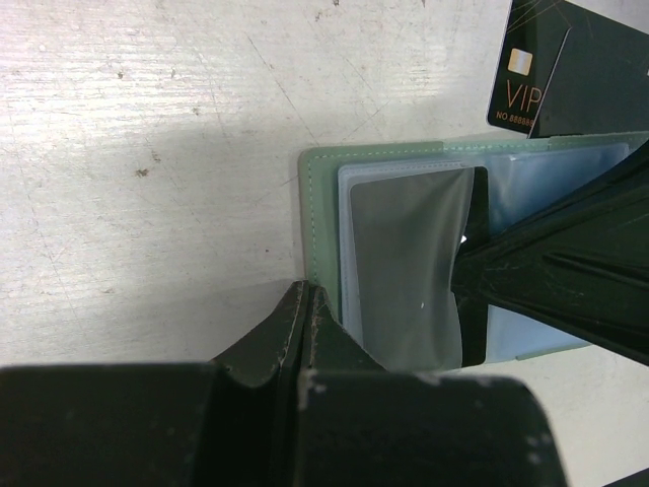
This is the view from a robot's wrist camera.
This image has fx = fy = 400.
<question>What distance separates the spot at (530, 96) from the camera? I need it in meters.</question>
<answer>about 0.166 meters</answer>
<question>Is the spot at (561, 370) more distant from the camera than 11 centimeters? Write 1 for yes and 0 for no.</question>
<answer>1</answer>
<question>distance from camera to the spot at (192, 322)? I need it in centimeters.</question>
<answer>about 14.1 centimeters</answer>
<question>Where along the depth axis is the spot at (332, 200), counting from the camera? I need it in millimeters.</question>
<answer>about 145 millimeters</answer>
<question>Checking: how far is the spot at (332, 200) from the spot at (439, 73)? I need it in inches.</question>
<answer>about 2.5 inches</answer>
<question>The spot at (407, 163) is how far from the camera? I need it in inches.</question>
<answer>about 5.9 inches</answer>
